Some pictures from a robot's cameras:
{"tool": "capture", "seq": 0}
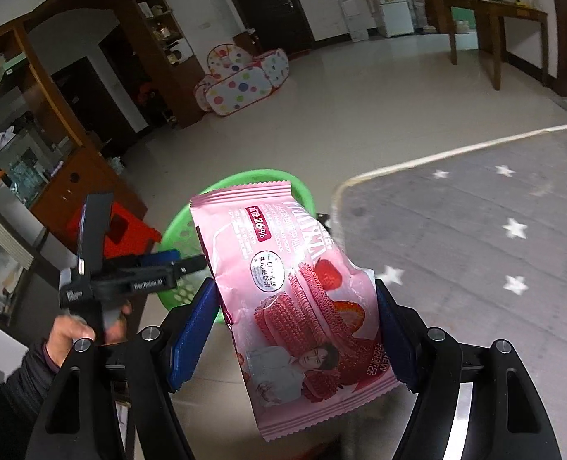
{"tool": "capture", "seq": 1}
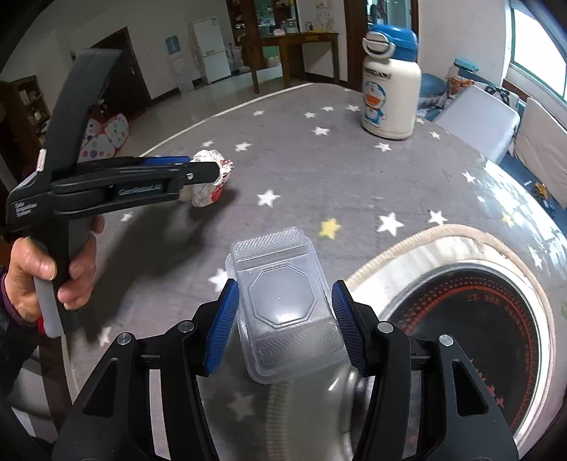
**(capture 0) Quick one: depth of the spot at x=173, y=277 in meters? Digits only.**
0.220

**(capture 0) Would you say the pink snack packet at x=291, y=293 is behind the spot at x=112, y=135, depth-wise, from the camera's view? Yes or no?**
No.

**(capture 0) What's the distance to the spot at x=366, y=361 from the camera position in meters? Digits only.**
0.092

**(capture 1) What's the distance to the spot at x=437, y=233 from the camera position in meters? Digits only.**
0.181

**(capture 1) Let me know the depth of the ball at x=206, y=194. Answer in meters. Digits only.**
0.195

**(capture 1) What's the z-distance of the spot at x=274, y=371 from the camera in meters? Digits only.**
0.105

